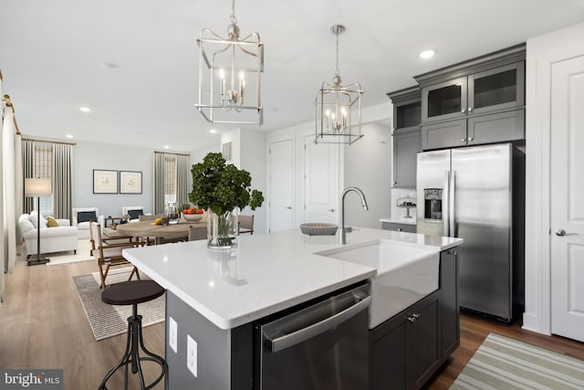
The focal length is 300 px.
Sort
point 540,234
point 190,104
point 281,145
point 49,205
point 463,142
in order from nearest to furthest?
point 540,234
point 463,142
point 190,104
point 281,145
point 49,205

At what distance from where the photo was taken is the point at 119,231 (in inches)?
149

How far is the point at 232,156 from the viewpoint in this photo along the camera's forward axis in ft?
21.3

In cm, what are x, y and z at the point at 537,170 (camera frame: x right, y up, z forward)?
(215, 22, 261)

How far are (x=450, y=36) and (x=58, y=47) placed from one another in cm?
353

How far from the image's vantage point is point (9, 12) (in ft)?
7.32

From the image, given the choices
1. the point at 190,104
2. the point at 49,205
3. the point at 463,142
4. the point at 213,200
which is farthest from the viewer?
the point at 49,205

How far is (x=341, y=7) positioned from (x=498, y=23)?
1.29 m

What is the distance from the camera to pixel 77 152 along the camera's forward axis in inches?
321

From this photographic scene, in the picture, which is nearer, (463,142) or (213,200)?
(213,200)

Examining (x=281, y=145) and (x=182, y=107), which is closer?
(x=182, y=107)

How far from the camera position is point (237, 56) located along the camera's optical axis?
9.80 ft

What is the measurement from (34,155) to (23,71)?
5650mm

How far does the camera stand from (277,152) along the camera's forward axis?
6.28 metres

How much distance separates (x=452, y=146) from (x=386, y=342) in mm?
2491

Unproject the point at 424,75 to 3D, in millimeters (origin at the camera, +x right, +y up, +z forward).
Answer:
(1503, 1353, 3371)

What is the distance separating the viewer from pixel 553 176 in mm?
2529

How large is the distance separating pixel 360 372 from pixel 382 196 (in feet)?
14.1

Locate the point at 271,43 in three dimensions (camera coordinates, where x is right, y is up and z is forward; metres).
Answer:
(-0.19, 1.37, 2.70)

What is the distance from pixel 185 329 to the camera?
1157 millimetres

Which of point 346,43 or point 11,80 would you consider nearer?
point 346,43

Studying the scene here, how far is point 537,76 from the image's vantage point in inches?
102

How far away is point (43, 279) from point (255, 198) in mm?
4233
